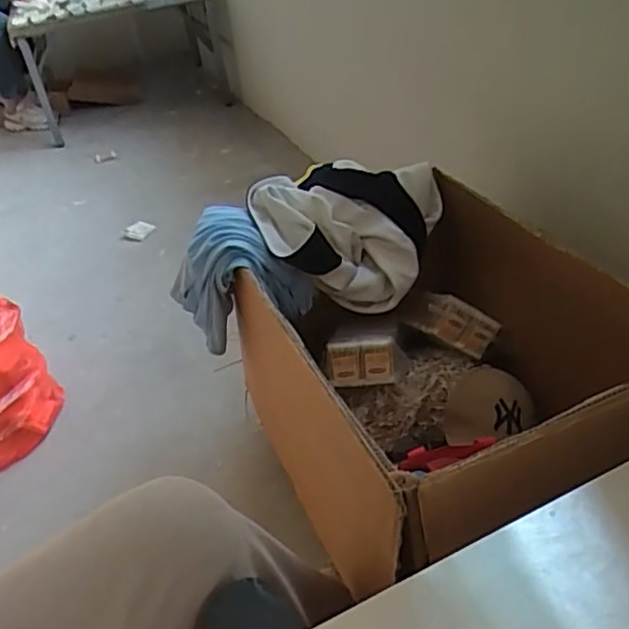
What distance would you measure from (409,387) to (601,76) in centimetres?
61.4

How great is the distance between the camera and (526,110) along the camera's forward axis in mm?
1186

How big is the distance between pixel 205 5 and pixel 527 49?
6.433ft

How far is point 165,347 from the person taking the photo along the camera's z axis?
1.497m

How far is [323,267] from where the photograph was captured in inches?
40.13

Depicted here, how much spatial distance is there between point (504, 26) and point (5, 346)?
106.4cm

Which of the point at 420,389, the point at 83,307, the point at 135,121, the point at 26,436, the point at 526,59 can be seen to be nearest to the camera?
the point at 526,59

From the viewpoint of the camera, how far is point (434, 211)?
112.8 cm

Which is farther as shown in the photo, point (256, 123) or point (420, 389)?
point (256, 123)

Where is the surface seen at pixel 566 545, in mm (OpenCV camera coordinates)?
(189, 173, 475)

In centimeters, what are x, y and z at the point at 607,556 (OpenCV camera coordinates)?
(21.5, 17.7, 46.4)

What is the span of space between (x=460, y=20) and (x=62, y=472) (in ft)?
3.636

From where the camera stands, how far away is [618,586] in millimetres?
447

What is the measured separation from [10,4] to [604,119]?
2279mm

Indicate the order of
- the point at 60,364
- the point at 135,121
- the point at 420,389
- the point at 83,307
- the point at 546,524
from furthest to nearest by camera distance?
the point at 135,121, the point at 83,307, the point at 60,364, the point at 420,389, the point at 546,524

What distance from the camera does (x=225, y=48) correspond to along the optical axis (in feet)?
8.286

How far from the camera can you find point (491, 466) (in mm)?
608

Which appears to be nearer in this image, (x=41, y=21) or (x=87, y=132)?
(x=41, y=21)

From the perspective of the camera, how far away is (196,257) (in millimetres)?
1023

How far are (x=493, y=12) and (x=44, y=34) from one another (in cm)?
200.4

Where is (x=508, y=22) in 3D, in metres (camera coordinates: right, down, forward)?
(0.264, -0.397, 0.854)

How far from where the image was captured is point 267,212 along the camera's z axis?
3.311 ft

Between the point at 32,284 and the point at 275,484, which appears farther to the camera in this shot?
the point at 32,284
